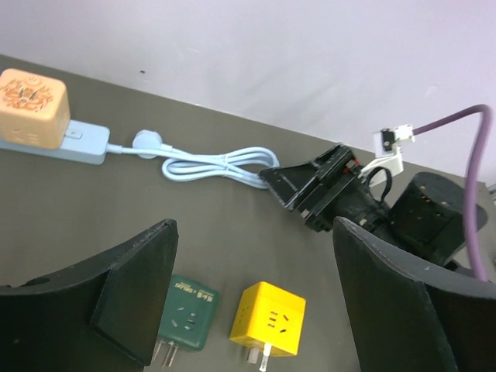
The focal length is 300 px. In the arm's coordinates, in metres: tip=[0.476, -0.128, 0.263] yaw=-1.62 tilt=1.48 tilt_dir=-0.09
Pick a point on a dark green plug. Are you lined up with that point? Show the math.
Dark green plug: at (190, 308)
Going straight down, the gripper lands at: (179, 305)
Offset right in the image ≈ 0.010 m
Offset up in the image ≈ -0.002 m
Image right, in the arm's axes = (cos(yaw), sin(yaw)) = (cos(-1.62), sin(-1.62)) = (-0.049, -0.999)
Image up, in the arm's axes = (-sin(yaw), cos(yaw)) = (0.999, -0.049)
Move = offset right * image right + offset up * image up = 0.010 * (-0.049, -0.999) + (-0.002) * (0.999, -0.049) = (-0.002, -0.010) m
Goal = tip + move = (0.476, -0.128) + (-0.002, -0.010) = (0.474, -0.138) m
Length of the move = sqrt((-0.002)^2 + (-0.010)^2) = 0.010 m
Lined up (within 0.02 m)? 0.010 < 0.02, so yes
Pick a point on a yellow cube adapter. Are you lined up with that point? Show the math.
Yellow cube adapter: at (267, 325)
Going straight down, the gripper lands at: (179, 305)
Offset right in the image ≈ 0.092 m
Offset up in the image ≈ -0.011 m
Image right, in the arm's axes = (cos(yaw), sin(yaw)) = (cos(-1.62), sin(-1.62)) = (-0.049, -0.999)
Image up, in the arm's axes = (-sin(yaw), cos(yaw)) = (0.999, -0.049)
Move = offset right * image right + offset up * image up = 0.092 * (-0.049, -0.999) + (-0.011) * (0.999, -0.049) = (-0.015, -0.091) m
Goal = tip + move = (0.476, -0.128) + (-0.015, -0.091) = (0.461, -0.219) m
Length of the move = sqrt((-0.015)^2 + (-0.091)^2) = 0.092 m
Lined up (within 0.02 m)? 0.092 >= 0.02, so no
